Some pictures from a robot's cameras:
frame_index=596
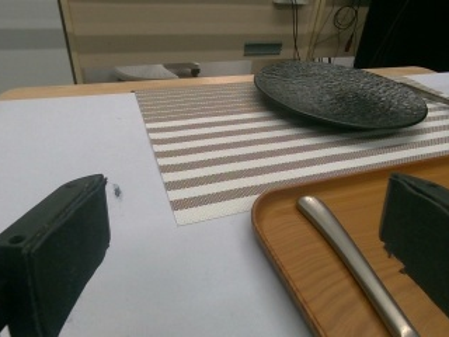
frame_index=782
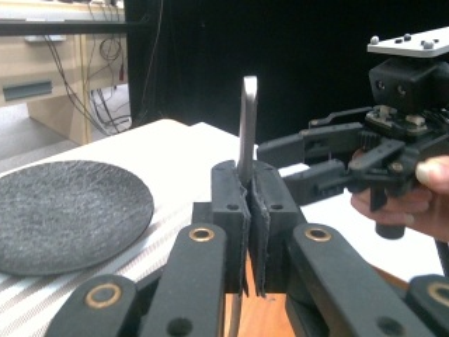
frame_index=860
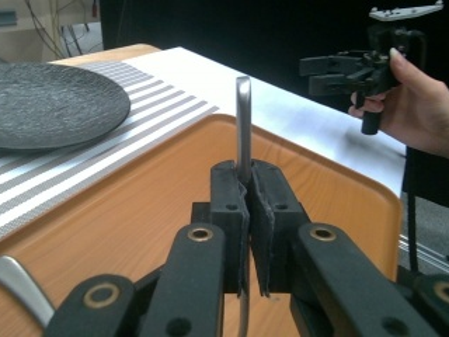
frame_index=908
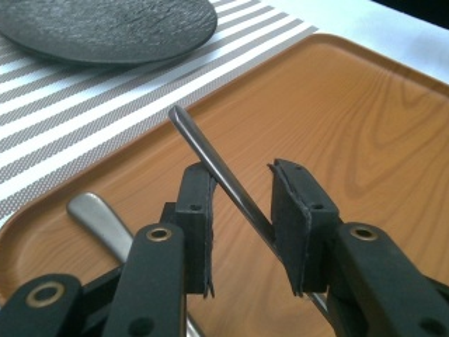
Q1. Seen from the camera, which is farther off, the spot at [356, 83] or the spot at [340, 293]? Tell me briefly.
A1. It would be the spot at [356, 83].

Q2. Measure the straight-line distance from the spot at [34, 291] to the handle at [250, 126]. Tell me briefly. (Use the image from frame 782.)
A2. Close to 294 mm.

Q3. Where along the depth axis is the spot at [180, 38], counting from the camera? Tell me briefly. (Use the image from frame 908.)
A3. Approximately 283 mm.

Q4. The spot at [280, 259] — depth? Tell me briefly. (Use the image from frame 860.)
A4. Approximately 79 mm.

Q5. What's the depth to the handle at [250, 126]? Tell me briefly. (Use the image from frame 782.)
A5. The handle at [250, 126] sits about 92 mm away.

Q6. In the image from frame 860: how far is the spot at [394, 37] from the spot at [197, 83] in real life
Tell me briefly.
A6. Best guess: 306 mm.

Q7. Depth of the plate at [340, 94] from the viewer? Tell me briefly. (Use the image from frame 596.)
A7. 407 mm from the camera.

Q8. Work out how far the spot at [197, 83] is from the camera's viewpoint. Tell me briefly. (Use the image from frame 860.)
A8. It's 543 mm away.

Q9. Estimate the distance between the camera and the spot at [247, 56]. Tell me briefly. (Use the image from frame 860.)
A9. The spot at [247, 56] sits about 1330 mm away.

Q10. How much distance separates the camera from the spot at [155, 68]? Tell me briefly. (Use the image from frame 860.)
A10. The spot at [155, 68] sits about 555 mm away.

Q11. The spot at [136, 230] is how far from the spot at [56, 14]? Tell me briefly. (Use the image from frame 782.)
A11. Around 1309 mm, point to point.

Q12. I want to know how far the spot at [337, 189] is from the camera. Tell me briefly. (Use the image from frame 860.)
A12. I'd estimate 370 mm.

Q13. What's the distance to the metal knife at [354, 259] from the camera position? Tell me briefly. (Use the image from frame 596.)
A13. Estimated at 185 mm.

